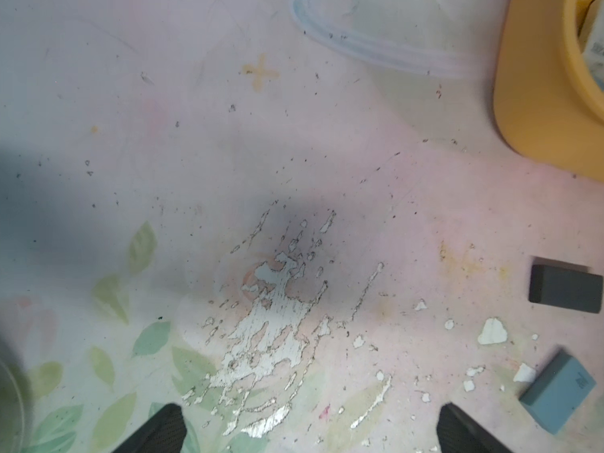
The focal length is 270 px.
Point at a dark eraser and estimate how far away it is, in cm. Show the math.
Pixel: (559, 287)
Endpoints: (530, 282), (602, 294)
Size in the image = sqrt((602 - 530)^2 + (294 - 282)^2) = 73 px
Physical size ≈ 4.8 cm
Distance from the camera = focal length * physical size / size in the image = 270 * 4.8 / 73 = 17.8 cm
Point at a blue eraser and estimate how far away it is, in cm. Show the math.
Pixel: (559, 390)
Endpoints: (534, 419), (581, 364)
Size in the image = sqrt((581 - 534)^2 + (419 - 364)^2) = 72 px
Physical size ≈ 4.7 cm
Distance from the camera = focal length * physical size / size in the image = 270 * 4.7 / 72 = 17.6 cm
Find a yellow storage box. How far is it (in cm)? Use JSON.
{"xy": [559, 122], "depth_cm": 14.6}
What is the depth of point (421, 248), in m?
0.183
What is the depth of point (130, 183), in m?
0.172
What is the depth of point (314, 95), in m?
0.184
